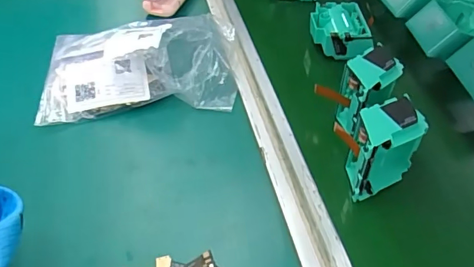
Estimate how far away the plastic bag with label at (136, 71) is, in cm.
47.9
